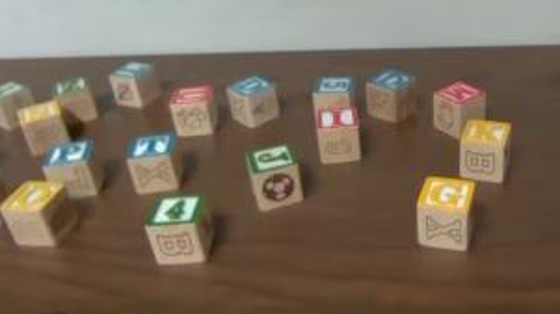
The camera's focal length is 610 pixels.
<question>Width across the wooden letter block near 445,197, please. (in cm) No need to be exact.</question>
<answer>Just about 3 cm.</answer>
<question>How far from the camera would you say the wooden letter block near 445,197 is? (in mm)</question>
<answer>Estimated at 347 mm.</answer>
